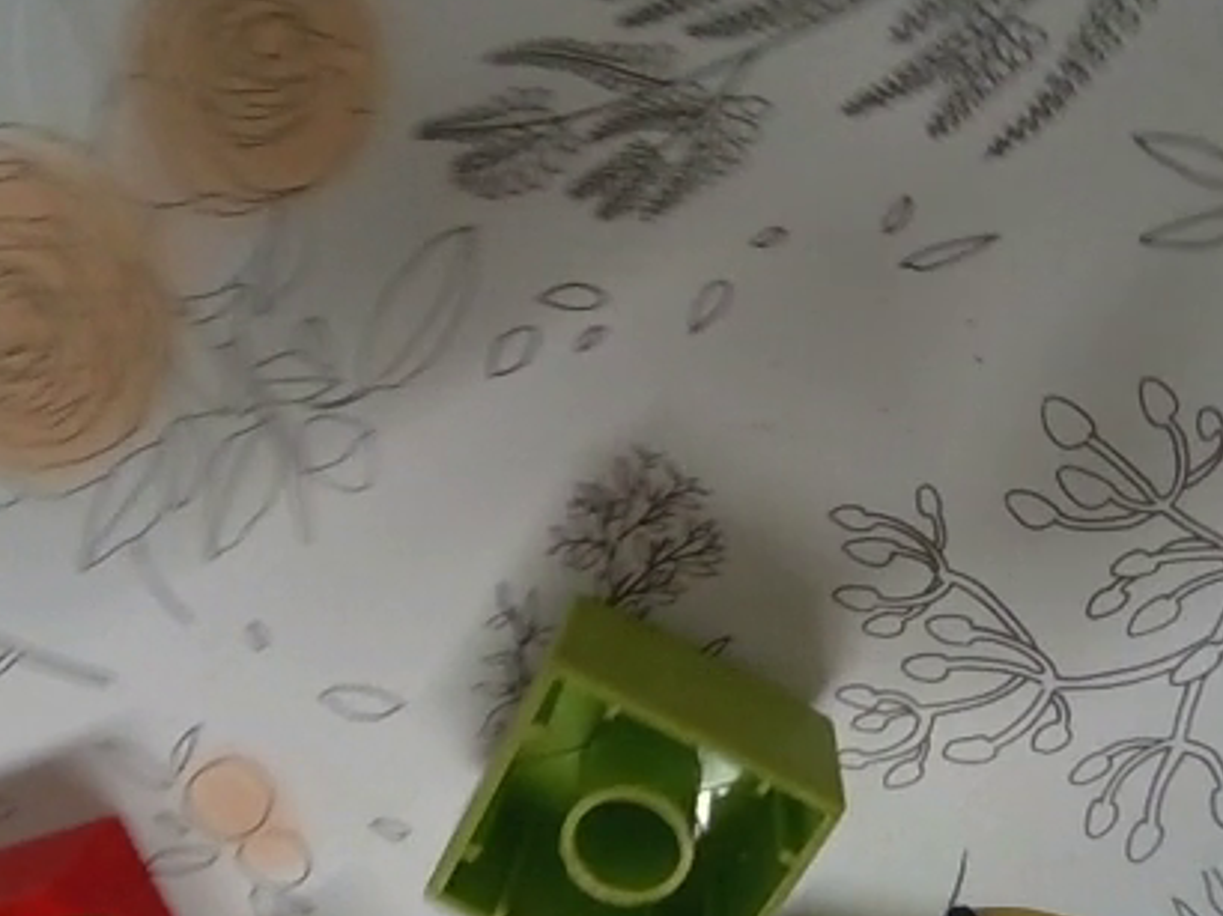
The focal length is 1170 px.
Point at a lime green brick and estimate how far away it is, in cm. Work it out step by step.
Position in the image: (660, 792)
Edges: (501, 741), (789, 885)
Size in pixels = √((789 - 501)² + (885 - 741)²) = 322 px
Actual size ≈ 3.1 cm
Depth = focal length × actual size / size in pixels = 1170 × 3.1 / 322 = 11.3 cm
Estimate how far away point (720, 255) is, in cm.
11.9
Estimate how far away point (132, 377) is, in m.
0.135
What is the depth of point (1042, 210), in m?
0.112
